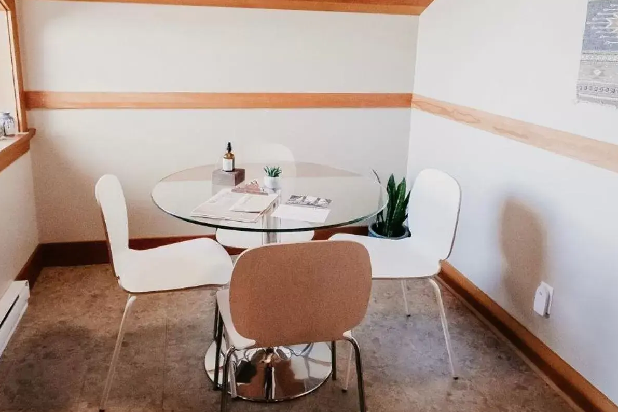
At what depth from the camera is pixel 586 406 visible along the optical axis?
197 centimetres

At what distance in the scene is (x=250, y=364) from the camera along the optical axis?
85.6 inches

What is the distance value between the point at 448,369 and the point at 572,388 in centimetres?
48

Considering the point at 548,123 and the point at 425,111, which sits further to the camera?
the point at 425,111

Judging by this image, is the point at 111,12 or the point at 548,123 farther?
the point at 111,12

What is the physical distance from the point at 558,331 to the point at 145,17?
8.67 feet

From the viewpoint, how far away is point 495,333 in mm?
2477

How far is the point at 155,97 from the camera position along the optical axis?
280 centimetres

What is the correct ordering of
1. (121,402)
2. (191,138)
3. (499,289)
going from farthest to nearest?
1. (191,138)
2. (499,289)
3. (121,402)

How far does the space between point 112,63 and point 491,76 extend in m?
2.12

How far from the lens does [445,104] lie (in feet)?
9.26

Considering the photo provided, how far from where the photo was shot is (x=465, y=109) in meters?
2.62

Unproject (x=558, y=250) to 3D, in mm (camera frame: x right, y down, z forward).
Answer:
(1044, 176, 2048)

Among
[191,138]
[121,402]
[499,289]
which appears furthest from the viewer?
[191,138]

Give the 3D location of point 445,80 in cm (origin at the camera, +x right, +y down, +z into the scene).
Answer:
(83, -77, 280)

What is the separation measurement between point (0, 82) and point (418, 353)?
102 inches

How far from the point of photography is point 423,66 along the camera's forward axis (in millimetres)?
3053

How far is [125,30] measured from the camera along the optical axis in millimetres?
2632

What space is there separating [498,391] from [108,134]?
8.05ft

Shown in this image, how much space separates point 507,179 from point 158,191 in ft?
5.41

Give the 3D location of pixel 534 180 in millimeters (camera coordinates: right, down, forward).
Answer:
(1011, -124, 2150)

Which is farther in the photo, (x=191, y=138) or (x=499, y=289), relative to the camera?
(x=191, y=138)

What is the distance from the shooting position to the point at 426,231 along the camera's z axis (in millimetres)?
2286
